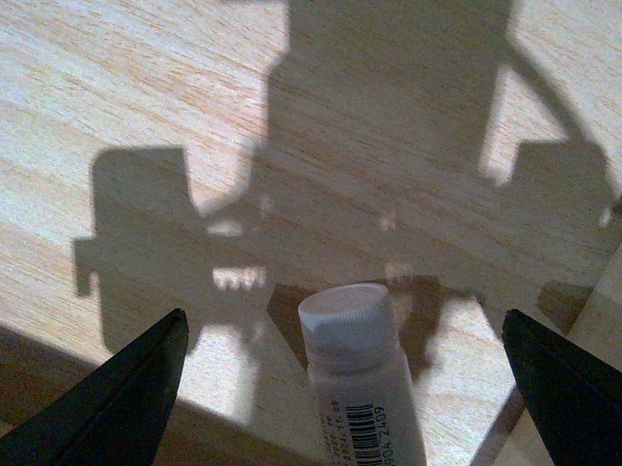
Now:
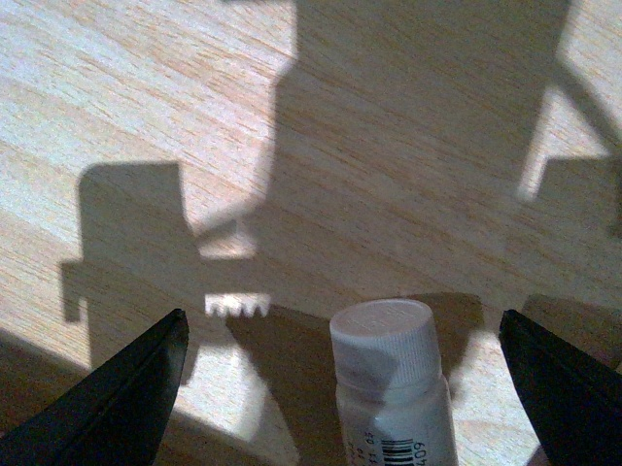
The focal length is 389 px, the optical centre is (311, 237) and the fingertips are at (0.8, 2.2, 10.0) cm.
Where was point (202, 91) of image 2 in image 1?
[176, 104]
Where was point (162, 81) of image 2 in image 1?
[140, 96]
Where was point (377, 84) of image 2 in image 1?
[333, 92]
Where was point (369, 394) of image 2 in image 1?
[334, 366]
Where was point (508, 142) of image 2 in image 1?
[455, 137]
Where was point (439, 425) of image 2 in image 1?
[399, 392]
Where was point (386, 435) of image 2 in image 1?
[349, 402]
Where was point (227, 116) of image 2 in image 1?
[200, 125]
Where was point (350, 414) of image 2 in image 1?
[319, 386]
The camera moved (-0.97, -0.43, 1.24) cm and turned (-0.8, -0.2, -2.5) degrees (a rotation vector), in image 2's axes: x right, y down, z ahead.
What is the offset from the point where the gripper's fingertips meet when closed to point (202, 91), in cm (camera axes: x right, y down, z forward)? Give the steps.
In image 1: (176, 104)
Lens distortion: small
With the camera's turn undone = (176, 104) rotated by (0.8, 0.2, 2.5) degrees = (183, 92)
Disparity in x = 183 − 202 = -19 px
Pixels from centre = 183 − 311 = -128 px
Depth = (focal length × move right − pixels from centre × move ahead) ÷ disparity = (389 × (-0.97) − (-128) × 1.24) ÷ (-19) = (-377.33 − (-158.72)) ÷ (-19) = -218.61 ÷ (-19) = 11.5 cm
Right of the camera = (x − centre x) × depth ÷ focal length = (202 − 311) × 11.5 ÷ 389 = -3.2 cm
Down from the camera = (y − centre y) × depth ÷ focal length = (91 − 237) × 11.5 ÷ 389 = -4.3 cm
Offset = (right, down, depth) − fingertips = (-3.2, -4.3, 11.5) − (0.8, 2.2, 10.0) = (-4.0, -6.5, 1.5) cm
Is that point where the fingertips would close? no
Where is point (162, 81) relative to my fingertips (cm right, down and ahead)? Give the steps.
In image 1: (140, 96)
Lens distortion: small
With the camera's turn undone = (140, 96) rotated by (0.8, 0.2, 2.5) degrees = (147, 83)
Disparity in x = 147 − 162 = -15 px
Pixels from centre = 147 − 311 = -164 px
Depth = (focal length × move right − pixels from centre × move ahead) ÷ disparity = (389 × (-0.97) − (-164) × 1.24) ÷ (-15) = (-377.33 − (-203.36)) ÷ (-15) = -173.97 ÷ (-15) = 11.6 cm
Right of the camera = (x − centre x) × depth ÷ focal length = (162 − 311) × 11.6 ÷ 389 = -4.4 cm
Down from the camera = (y − centre y) × depth ÷ focal length = (81 − 237) × 11.6 ÷ 389 = -4.7 cm
Offset = (right, down, depth) − fingertips = (-4.4, -4.7, 11.6) − (0.8, 2.2, 10.0) = (-5.2, -6.9, 1.6) cm
Is that point where the fingertips would close? no
